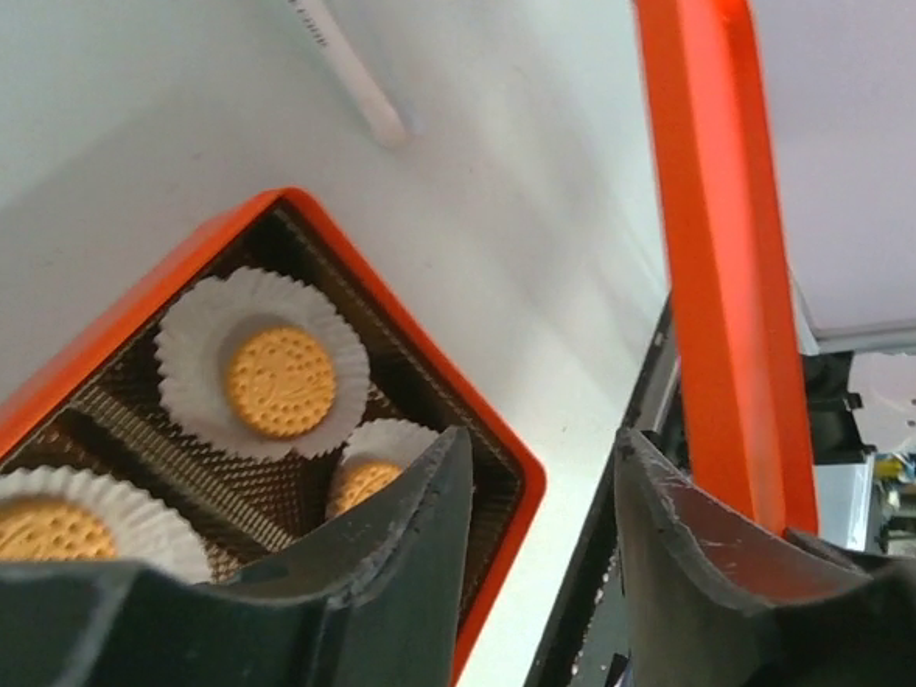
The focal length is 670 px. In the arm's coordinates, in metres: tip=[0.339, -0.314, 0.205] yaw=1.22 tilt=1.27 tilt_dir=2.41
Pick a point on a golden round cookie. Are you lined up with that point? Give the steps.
Golden round cookie: at (280, 386)
Spot straight below the gripper: (208, 466)
Gap right in the picture ≈ 0.030 m
Gap up in the picture ≈ 0.037 m
Picture right, in the arm's axes = (cos(yaw), sin(yaw)) = (cos(1.22), sin(1.22)) = (0.344, 0.939)
Picture up, in the arm's axes = (-sin(yaw), cos(yaw)) = (-0.939, 0.344)
Move = gap right * picture right + gap up * picture up = 0.030 * (0.344, 0.939) + 0.037 * (-0.939, 0.344) = (-0.024, 0.041) m
New position = tip + move = (0.339, -0.314) + (-0.024, 0.041) = (0.315, -0.273) m
Length of the move = sqrt((-0.024)^2 + 0.041^2) = 0.048 m
Lined up (within 0.02 m)? 0.048 >= 0.02, so no
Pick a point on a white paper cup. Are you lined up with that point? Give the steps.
White paper cup: at (249, 302)
Spot straight below the gripper: (208, 466)
Gap right in the picture ≈ 0.012 m
Gap up in the picture ≈ 0.069 m
Picture right, in the arm's axes = (cos(yaw), sin(yaw)) = (cos(1.22), sin(1.22)) = (0.344, 0.939)
Picture up, in the arm's axes = (-sin(yaw), cos(yaw)) = (-0.939, 0.344)
Move = gap right * picture right + gap up * picture up = 0.012 * (0.344, 0.939) + 0.069 * (-0.939, 0.344) = (-0.061, 0.035) m
New position = tip + move = (0.339, -0.314) + (-0.061, 0.035) = (0.278, -0.279) m
Length of the move = sqrt((-0.061)^2 + 0.035^2) = 0.070 m
Lined up (within 0.02 m)? 0.070 >= 0.02, so no
